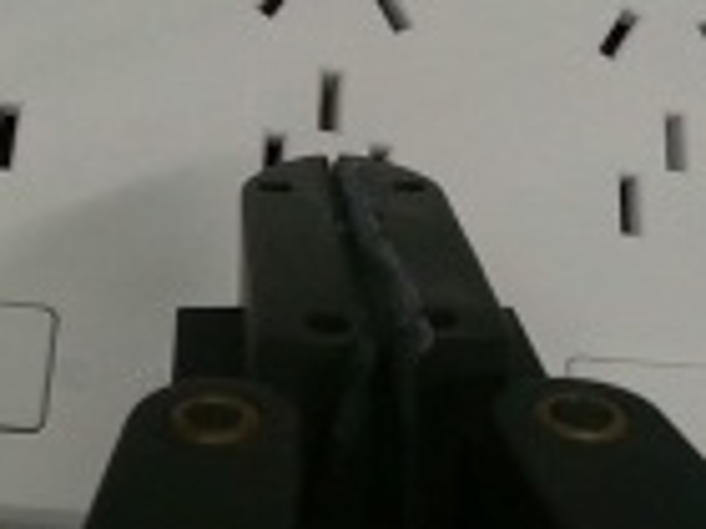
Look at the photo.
pixel [532, 153] depth from viewpoint: 0.137 metres.
sensor-to-pixel [668, 204] distance: 0.138 metres.
range pixel [668, 204] to pixel [390, 52]: 0.039 metres.
pixel [390, 52] z-depth: 0.137 metres.
range to pixel [360, 73]: 0.135 metres.
pixel [7, 259] distance to camera: 0.120 metres.
pixel [622, 375] depth value: 0.131 metres.
